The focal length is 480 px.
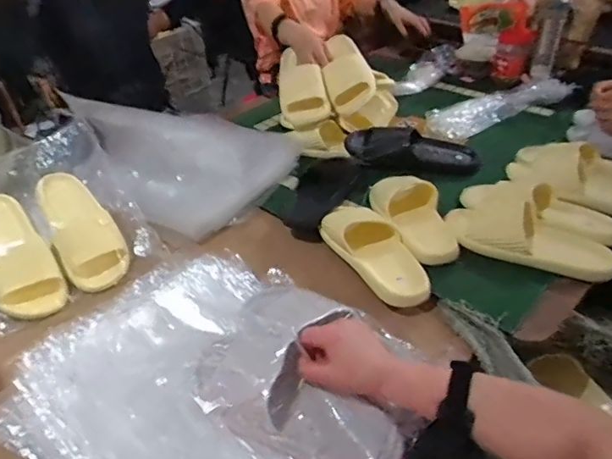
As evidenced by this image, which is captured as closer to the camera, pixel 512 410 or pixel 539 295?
pixel 512 410

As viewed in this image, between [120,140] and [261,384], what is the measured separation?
27.12 inches

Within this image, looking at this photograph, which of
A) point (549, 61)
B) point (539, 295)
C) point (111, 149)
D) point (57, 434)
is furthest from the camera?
point (549, 61)

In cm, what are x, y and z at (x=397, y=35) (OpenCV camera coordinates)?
(35.2, -74.8, 185.9)

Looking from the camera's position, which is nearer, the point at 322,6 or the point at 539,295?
the point at 539,295

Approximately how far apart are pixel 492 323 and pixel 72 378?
0.58m

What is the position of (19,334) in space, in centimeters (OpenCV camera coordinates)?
(-43.4, 15.9, 73.6)

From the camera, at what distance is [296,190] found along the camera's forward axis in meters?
0.98

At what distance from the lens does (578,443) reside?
0.46 meters

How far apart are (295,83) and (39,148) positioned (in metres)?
0.58

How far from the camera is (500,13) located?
55.98 inches

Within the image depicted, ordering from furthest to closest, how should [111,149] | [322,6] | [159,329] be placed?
[322,6], [111,149], [159,329]

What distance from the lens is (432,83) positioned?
160.5cm

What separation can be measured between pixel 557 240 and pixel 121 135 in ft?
2.84

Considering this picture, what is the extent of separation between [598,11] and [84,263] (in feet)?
5.11

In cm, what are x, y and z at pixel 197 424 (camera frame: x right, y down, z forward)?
(-13.0, 23.4, 58.0)

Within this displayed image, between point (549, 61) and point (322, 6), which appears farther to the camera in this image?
point (322, 6)

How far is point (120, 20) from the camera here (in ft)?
4.53

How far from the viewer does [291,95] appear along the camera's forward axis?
3.909ft

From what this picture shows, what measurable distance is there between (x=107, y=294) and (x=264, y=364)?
35.6cm

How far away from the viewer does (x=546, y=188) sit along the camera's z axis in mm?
901

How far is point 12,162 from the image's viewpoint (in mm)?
965

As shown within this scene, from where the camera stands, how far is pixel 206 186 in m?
1.04
